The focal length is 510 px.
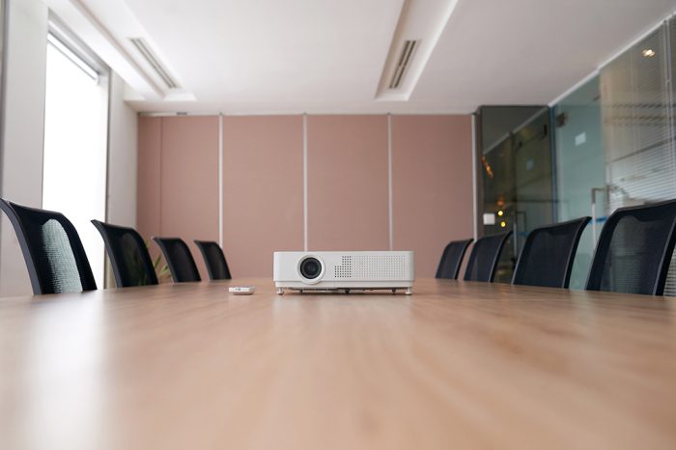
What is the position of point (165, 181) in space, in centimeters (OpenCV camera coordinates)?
(-237, -60, 699)

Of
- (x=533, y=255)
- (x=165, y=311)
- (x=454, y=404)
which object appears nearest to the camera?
(x=454, y=404)

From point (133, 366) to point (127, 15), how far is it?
4.95 meters

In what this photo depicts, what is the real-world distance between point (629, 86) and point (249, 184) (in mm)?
4589

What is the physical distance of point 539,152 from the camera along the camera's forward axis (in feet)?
21.8

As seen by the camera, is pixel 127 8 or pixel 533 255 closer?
pixel 533 255

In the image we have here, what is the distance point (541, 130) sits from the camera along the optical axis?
264 inches

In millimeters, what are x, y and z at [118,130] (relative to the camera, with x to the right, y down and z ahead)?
(-2798, -1199, 6480)

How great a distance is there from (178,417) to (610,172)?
18.8 ft

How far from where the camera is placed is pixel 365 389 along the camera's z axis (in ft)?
0.90

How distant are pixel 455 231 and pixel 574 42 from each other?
2.82 meters

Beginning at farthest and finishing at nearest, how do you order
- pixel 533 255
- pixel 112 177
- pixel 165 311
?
1. pixel 112 177
2. pixel 533 255
3. pixel 165 311

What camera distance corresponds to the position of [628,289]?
2.00 m

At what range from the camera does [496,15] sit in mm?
4285

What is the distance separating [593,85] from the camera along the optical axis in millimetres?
5652

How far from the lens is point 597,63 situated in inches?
211

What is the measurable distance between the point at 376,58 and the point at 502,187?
2.63 m

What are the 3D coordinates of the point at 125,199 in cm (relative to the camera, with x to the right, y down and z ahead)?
(-279, -33, 666)

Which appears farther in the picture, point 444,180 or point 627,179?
point 444,180

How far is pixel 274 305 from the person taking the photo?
1.00 meters

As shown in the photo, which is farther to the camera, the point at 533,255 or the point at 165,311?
the point at 533,255

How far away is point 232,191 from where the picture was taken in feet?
22.8

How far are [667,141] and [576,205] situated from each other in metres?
1.69
